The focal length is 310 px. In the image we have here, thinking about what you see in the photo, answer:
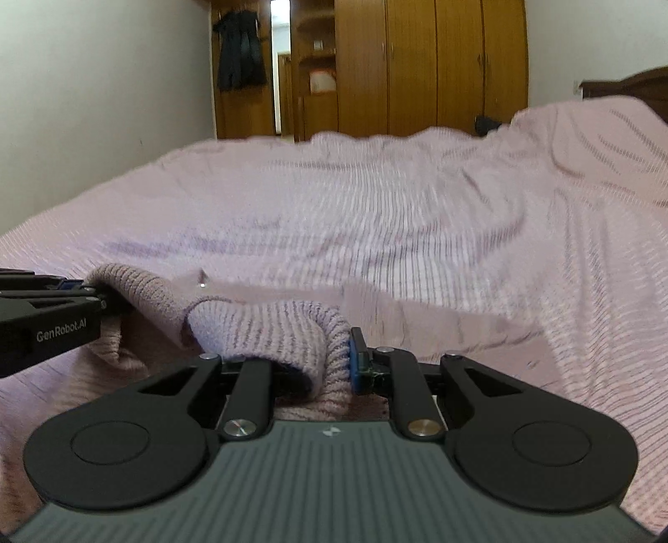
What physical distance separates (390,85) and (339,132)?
0.60 m

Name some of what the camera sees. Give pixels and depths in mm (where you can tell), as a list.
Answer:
- sweater [267,330]: 103 mm
- hanging dark coat [240,50]: 2213 mm
- small shiny button [203,285]

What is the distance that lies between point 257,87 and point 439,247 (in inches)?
111.46

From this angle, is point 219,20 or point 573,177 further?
point 219,20

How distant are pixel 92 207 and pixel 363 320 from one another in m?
0.72

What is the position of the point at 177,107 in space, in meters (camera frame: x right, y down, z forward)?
(-1.391, -1.365, 2.244)

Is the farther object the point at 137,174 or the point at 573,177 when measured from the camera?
the point at 137,174

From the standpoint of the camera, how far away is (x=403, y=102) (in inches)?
88.34

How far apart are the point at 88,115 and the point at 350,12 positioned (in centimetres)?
214.9

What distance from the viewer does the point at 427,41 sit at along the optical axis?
197.0 cm

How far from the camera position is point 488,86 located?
6.744ft

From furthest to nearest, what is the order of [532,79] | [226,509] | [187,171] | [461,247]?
[532,79], [187,171], [461,247], [226,509]

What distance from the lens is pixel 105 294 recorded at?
151mm

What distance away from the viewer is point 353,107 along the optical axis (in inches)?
91.79

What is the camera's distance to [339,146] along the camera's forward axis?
1.11 meters

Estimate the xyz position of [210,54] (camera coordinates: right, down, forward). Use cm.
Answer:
(-127.4, -213.6, 247.6)

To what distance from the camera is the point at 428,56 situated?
202.7cm

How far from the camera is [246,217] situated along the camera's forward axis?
44.9cm
